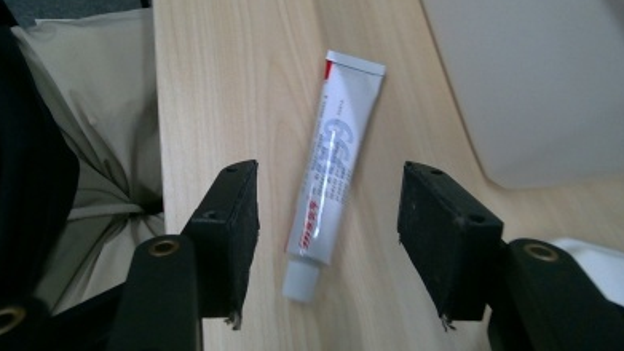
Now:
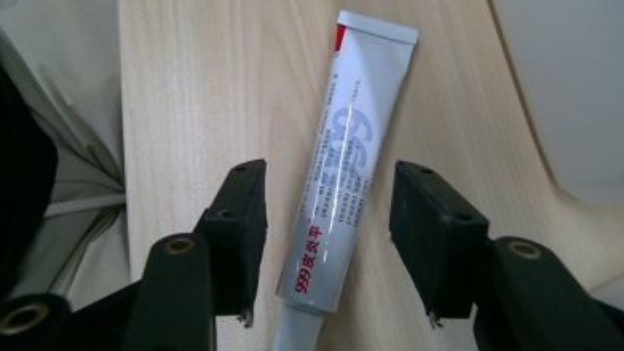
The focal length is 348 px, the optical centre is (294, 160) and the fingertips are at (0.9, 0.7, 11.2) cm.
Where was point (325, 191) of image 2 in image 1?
[319, 177]
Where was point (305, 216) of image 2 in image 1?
[305, 194]
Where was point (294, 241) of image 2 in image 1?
[297, 214]
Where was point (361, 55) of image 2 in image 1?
[344, 82]
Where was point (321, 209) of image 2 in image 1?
[317, 190]
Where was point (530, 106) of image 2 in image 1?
[466, 120]
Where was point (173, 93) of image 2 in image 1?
[199, 109]
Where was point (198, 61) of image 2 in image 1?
[219, 85]
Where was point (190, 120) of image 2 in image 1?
[213, 130]
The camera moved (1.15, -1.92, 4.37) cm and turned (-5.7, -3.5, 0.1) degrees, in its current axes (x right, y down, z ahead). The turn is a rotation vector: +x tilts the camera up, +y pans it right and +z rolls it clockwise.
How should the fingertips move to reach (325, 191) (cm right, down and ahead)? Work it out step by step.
Match in image 1: (319, 177)
Lens distortion: small
Without the rotation = (319, 177) rotated by (5.7, 3.5, -0.1) degrees = (341, 142)
Parallax in y = 142 − 191 = -49 px
Pixels from centre = 142 − 160 = -18 px
Depth = (focal length × move down − pixels from centre × move ahead) / parallax = (348 × (-1.92) − (-18) × 4.37) / (-49) = (-668.16 − (-78.66)) / (-49) = -589.5 / (-49) = 12.0 cm
Right of the camera = (x − centre x) × depth / focal length = (325 − 294) × 12.0 / 348 = 1.1 cm
Down from the camera = (y − centre y) × depth / focal length = (191 − 160) × 12.0 / 348 = 1.1 cm
From the fingertips = (right, down, depth) − fingertips = (1.1, 1.1, 12.0) − (0.9, 0.7, 11.2) = (0.2, 0.4, 0.8) cm
Would closing now pinch that exact spot? maybe
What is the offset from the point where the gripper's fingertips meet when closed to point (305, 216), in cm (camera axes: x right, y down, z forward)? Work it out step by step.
Match in image 1: (305, 194)
Lens distortion: small
Without the rotation = (305, 194) rotated by (5.7, 3.5, -0.1) degrees = (326, 159)
Parallax in y = 159 − 216 = -57 px
Pixels from centre = 159 − 160 = -1 px
Depth = (focal length × move down − pixels from centre × move ahead) / parallax = (348 × (-1.92) − (-1) × 4.37) / (-57) = (-668.16 − (-4.37)) / (-57) = -663.79 / (-57) = 11.6 cm
Right of the camera = (x − centre x) × depth / focal length = (305 − 294) × 11.6 / 348 = 0.4 cm
Down from the camera = (y − centre y) × depth / focal length = (216 − 160) × 11.6 / 348 = 1.9 cm
From the fingertips = (right, down, depth) − fingertips = (0.4, 1.9, 11.6) − (0.9, 0.7, 11.2) = (-0.5, 1.2, 0.4) cm
Would closing now pinch that exact spot? maybe
